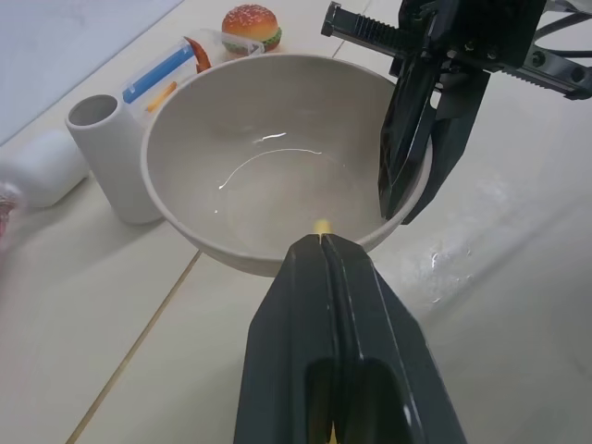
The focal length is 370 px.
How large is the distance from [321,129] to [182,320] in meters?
0.223

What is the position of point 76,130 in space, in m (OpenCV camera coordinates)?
(-0.186, -0.079, 0.310)

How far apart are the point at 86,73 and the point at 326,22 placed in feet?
1.917

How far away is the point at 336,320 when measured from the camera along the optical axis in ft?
0.202

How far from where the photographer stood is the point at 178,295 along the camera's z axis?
352 mm

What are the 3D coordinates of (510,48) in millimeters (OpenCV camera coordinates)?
(87, -71, 146)

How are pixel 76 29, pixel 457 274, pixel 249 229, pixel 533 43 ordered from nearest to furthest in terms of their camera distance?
pixel 533 43
pixel 249 229
pixel 457 274
pixel 76 29

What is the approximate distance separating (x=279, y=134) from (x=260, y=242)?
0.228ft

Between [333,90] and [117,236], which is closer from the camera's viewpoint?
[333,90]

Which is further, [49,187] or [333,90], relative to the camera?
[49,187]

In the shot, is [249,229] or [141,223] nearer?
[249,229]

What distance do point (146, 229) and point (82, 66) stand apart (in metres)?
0.383

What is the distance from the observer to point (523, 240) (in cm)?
35.6

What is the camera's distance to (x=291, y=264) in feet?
0.243

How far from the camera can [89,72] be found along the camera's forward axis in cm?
61.0

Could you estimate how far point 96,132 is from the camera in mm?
314

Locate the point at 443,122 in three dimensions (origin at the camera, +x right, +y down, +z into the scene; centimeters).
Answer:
(6.6, -4.4, 16.1)

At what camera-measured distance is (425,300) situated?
334 millimetres

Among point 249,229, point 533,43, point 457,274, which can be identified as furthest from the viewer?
point 457,274

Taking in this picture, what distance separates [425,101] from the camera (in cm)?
15.8

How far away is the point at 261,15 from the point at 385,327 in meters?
0.588

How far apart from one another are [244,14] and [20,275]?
0.458 metres

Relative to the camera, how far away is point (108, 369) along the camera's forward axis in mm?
317
